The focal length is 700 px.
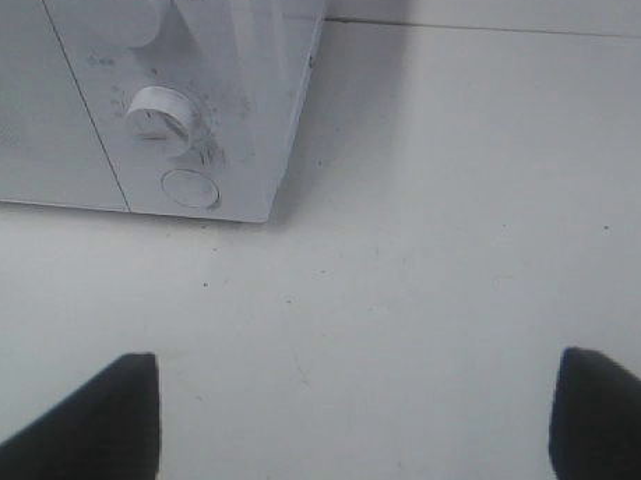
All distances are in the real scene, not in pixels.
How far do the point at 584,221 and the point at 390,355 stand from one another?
17.1cm

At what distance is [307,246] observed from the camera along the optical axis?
0.47 m

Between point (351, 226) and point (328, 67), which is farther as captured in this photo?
point (328, 67)

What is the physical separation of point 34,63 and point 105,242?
0.14 m

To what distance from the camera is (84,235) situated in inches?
18.92

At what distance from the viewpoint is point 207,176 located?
0.43m

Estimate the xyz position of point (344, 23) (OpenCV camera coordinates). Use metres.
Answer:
(0.021, -0.195, 0.619)

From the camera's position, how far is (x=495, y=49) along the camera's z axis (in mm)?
588

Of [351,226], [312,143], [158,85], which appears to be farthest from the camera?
[312,143]

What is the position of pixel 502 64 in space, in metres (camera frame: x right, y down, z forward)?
(0.153, -0.147, 0.576)

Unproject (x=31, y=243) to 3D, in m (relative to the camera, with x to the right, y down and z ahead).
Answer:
(-0.192, 0.002, 0.478)

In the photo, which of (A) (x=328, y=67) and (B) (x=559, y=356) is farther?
(A) (x=328, y=67)

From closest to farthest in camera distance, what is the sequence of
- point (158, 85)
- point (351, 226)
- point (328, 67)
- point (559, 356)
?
1. point (158, 85)
2. point (559, 356)
3. point (351, 226)
4. point (328, 67)

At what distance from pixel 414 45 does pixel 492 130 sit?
12.0 cm

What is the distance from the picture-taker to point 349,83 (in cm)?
56.7

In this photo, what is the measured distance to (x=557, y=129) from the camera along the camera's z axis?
1.727 ft

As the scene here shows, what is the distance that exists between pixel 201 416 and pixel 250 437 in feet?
0.10

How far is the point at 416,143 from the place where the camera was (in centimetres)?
52.2

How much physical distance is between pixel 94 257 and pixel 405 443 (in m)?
0.23

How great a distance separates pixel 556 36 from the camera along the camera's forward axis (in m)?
0.60

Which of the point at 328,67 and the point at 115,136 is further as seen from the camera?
the point at 328,67

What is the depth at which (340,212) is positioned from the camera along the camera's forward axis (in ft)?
1.58

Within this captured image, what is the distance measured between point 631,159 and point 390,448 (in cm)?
28.6
